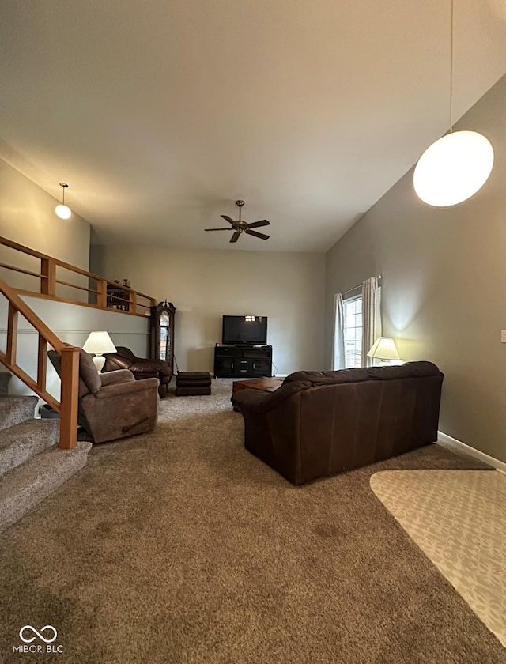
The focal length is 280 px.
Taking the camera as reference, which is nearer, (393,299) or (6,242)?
(6,242)

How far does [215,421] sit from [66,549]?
218 cm

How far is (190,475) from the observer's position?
2.19 meters

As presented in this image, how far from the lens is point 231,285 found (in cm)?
716

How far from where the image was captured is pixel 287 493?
6.40 feet

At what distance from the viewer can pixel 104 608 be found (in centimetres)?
112

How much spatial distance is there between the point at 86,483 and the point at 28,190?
432 cm

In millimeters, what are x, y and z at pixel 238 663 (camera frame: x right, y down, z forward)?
(-48, 1093, 935)

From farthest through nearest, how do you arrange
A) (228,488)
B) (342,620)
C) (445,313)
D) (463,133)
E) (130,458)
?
(445,313), (130,458), (228,488), (463,133), (342,620)

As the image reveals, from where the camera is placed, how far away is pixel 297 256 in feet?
23.9

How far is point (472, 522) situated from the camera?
1.68m

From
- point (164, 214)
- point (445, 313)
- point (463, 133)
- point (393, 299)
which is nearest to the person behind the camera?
point (463, 133)

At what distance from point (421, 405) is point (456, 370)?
0.58 m

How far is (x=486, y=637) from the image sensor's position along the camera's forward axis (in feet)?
3.39

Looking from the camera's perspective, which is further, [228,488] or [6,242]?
[6,242]

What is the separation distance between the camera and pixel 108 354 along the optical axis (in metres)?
4.29

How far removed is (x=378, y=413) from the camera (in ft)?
7.57

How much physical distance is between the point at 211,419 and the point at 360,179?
12.5 feet

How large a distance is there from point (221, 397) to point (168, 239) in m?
3.87

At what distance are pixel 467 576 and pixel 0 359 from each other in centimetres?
326

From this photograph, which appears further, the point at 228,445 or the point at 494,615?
the point at 228,445

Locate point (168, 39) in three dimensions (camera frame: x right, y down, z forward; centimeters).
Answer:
(-62, -215, 208)

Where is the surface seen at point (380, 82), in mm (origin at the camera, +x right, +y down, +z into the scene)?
(1072, -2095, 2381)
